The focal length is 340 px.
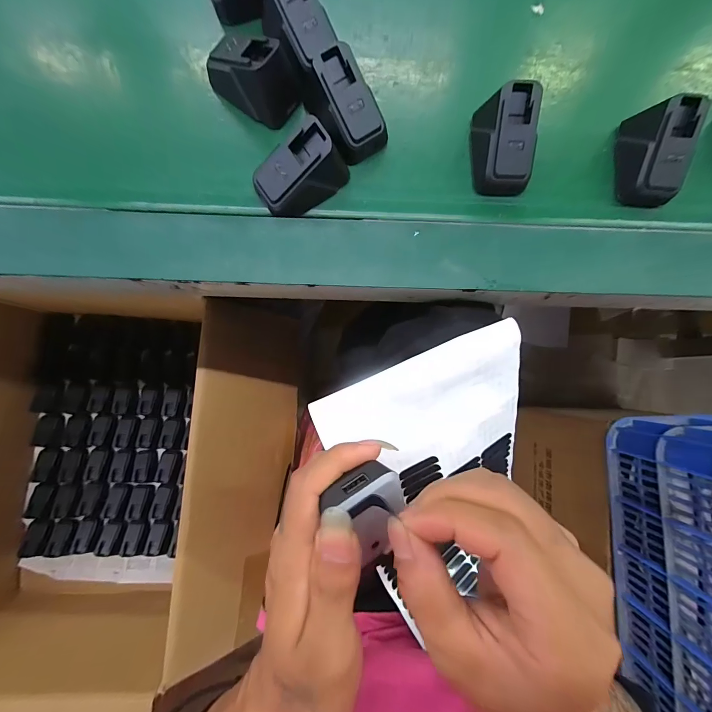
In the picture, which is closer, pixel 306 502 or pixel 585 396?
pixel 306 502

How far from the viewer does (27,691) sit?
26.42 inches

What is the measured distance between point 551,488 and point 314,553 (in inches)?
29.99

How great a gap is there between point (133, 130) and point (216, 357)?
185.4cm

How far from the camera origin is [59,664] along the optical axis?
2.364 feet

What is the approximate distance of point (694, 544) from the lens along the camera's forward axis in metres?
0.45

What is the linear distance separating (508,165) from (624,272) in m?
0.13

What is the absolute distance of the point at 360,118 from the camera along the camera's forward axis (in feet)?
0.82

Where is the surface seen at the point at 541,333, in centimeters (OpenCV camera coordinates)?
(52.5, -6.5, 96.1)

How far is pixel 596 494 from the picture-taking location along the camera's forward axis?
674 mm

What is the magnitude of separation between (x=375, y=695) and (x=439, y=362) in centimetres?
24.7

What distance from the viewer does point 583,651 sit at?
0.11 meters

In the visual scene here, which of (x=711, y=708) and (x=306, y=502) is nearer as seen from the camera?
(x=306, y=502)

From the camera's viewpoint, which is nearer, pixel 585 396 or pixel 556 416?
pixel 556 416

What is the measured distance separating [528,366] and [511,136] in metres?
0.98

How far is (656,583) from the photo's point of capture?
0.51 m

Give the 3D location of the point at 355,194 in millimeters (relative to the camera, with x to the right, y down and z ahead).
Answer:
(0, -130, 274)

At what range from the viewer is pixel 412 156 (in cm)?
27.7

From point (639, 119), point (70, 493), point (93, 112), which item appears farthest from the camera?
point (93, 112)

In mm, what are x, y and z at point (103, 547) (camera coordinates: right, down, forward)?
(-495, 375, 666)

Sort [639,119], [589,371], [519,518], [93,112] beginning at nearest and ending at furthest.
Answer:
[519,518] < [639,119] < [589,371] < [93,112]

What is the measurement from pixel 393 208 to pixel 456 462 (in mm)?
217

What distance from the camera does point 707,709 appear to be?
0.43m
